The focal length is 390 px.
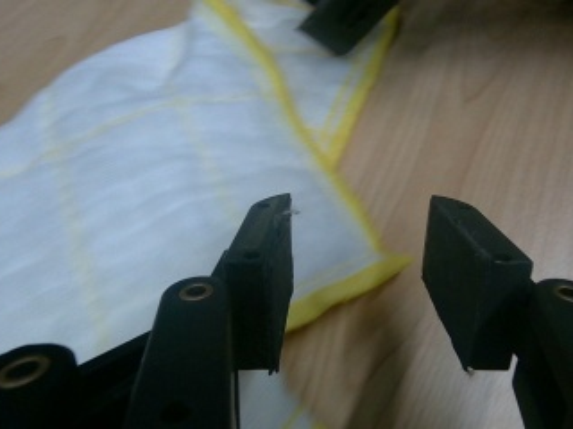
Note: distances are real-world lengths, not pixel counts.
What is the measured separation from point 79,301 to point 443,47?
0.626ft

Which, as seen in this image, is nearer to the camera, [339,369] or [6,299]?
[339,369]

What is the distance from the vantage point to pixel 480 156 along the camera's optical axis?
0.15 metres

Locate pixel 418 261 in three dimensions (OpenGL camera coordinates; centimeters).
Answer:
(4.6, -1.6, -13.1)

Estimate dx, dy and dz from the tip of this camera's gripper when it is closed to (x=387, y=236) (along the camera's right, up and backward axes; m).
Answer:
(0.016, -0.001, -0.025)

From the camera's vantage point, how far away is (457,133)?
0.510 ft

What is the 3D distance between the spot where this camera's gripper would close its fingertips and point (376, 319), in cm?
3.0

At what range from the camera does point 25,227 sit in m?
0.17

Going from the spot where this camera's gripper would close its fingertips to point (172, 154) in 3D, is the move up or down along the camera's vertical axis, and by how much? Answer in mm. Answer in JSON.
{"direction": "up", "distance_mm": 33}

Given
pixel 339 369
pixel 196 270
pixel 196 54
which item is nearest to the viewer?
pixel 339 369

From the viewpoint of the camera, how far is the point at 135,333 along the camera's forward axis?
0.437 ft

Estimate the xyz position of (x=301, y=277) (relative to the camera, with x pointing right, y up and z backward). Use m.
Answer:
(0.006, -0.022, -0.134)

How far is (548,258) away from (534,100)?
2.96 inches

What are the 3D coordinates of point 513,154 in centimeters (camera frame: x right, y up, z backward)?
(9.0, 2.4, -14.6)

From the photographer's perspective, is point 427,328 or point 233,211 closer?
point 427,328

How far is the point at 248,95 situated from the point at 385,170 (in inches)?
3.00

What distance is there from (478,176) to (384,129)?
43mm

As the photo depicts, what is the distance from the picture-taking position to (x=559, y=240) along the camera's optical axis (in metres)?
0.12

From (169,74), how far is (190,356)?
0.588ft

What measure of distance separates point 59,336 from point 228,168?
84 mm

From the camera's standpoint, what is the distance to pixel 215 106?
7.25 inches

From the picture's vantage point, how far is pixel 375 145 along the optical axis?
159mm

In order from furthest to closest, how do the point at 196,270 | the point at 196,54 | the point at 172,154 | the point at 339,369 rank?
the point at 196,54, the point at 172,154, the point at 196,270, the point at 339,369

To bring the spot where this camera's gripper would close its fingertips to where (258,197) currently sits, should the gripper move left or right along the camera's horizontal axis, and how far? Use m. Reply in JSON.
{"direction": "left", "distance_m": 0.031}

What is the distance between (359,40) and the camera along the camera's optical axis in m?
0.18

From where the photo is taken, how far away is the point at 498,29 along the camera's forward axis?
0.18 m
